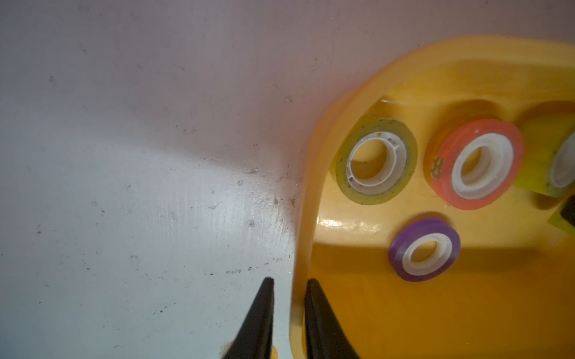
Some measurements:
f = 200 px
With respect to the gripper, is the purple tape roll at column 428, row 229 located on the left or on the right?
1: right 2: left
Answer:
1
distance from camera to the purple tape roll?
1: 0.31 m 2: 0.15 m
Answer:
2
